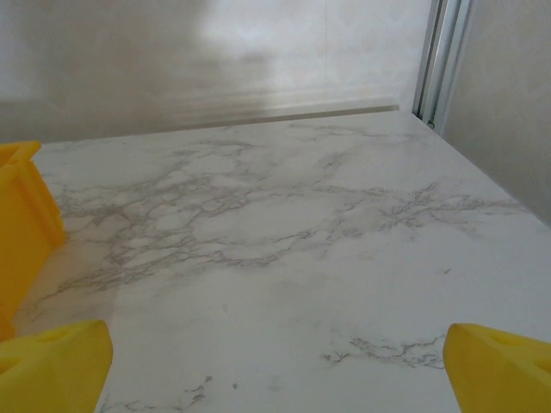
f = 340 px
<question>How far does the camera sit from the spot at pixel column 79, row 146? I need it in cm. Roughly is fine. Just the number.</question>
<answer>43</answer>
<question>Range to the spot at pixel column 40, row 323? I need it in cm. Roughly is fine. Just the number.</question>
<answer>22</answer>
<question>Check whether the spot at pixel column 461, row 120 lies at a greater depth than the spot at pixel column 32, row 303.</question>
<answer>Yep.</answer>
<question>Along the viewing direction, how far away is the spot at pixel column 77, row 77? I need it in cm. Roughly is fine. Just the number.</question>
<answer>42</answer>
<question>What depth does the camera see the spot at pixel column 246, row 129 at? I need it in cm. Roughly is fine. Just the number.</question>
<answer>45</answer>
